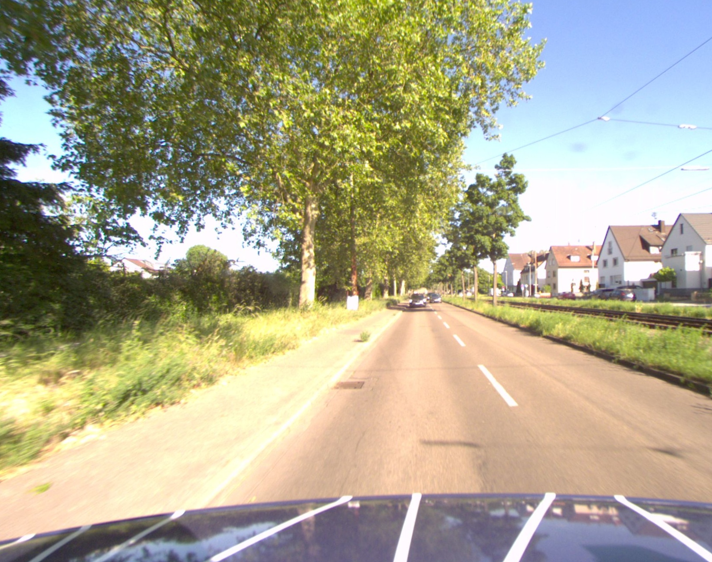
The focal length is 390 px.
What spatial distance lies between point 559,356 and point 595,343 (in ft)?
3.29

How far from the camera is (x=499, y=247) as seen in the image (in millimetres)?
25820

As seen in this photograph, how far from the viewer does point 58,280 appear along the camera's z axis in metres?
12.5

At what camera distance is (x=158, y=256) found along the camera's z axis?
1421cm

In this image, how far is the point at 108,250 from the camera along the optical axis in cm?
2414

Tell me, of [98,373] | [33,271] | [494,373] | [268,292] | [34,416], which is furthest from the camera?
[268,292]

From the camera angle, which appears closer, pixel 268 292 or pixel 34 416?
pixel 34 416

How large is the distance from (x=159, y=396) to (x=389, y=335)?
1088cm

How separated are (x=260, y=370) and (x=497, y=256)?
22.4m

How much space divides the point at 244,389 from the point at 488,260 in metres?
27.2

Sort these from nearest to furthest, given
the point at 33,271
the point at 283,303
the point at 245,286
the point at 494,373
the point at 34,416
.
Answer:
1. the point at 34,416
2. the point at 494,373
3. the point at 33,271
4. the point at 245,286
5. the point at 283,303

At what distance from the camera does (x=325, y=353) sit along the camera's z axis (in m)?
10.8

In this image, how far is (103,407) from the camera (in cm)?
467

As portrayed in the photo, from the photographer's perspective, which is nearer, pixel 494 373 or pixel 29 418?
pixel 29 418

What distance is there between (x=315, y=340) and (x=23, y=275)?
24.5 ft

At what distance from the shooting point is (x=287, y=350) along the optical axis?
988 centimetres

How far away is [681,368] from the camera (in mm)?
5668

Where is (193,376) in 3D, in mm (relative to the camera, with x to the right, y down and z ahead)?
(-2311, 1411, 6208)

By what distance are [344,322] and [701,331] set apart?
15.6 m

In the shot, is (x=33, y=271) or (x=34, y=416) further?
(x=33, y=271)

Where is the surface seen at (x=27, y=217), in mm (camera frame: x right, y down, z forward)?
(-7533, -1467, 10728)

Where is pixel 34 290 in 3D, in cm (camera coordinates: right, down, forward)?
(-796, 28, 1146)

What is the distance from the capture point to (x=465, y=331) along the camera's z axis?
17695 millimetres
